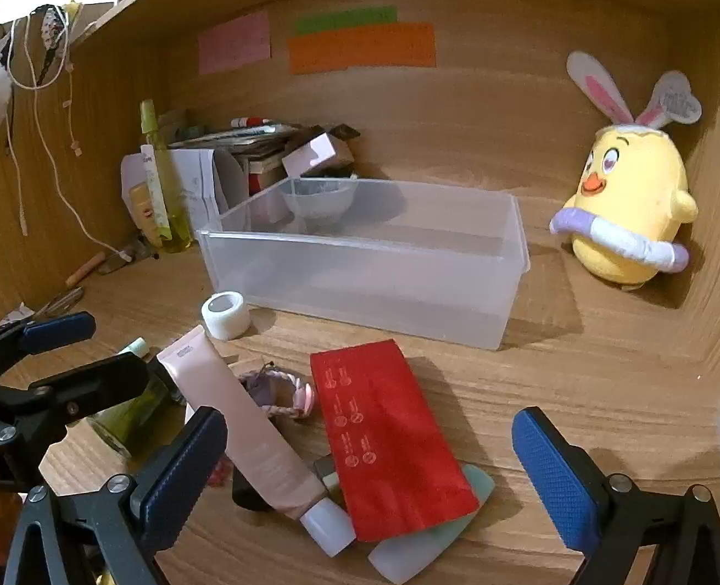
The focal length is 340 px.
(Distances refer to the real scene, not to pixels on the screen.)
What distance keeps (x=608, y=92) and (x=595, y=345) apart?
0.295m

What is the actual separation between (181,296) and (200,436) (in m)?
0.287

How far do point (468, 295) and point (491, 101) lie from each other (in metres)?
0.301

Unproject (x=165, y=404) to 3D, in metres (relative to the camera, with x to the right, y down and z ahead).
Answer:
(-0.138, 0.076, 0.201)

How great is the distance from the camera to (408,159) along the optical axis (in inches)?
17.34

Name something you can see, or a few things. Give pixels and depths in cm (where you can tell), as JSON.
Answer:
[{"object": "pink tube", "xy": [248, 429], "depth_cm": 15.0}, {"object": "braided band", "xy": [281, 391]}]

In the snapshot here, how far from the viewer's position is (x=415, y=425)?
0.157m

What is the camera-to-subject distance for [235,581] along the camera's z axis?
0.356 feet

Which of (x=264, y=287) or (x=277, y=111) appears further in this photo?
(x=277, y=111)

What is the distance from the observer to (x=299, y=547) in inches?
5.01

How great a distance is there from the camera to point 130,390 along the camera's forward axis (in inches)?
4.40

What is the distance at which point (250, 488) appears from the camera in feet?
0.425

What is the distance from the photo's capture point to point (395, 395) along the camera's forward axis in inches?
6.84

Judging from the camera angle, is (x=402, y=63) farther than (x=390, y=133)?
No

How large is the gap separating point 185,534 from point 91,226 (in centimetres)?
49.1

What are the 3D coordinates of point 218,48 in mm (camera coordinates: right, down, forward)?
(-234, -409, 417)

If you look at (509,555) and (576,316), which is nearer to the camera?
(509,555)

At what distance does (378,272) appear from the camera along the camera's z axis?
23.0 centimetres
